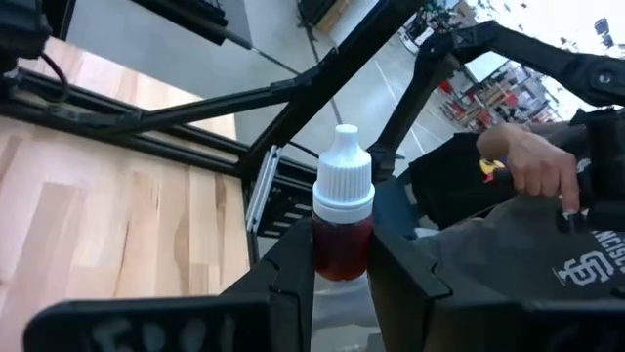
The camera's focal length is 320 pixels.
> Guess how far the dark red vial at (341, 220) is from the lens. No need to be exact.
0.09m
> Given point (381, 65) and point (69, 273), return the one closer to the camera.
Point (69, 273)
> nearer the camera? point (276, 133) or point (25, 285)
Point (25, 285)
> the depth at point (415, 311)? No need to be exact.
0.07m
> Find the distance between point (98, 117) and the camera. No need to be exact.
0.44m
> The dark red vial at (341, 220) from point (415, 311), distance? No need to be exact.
0.03m
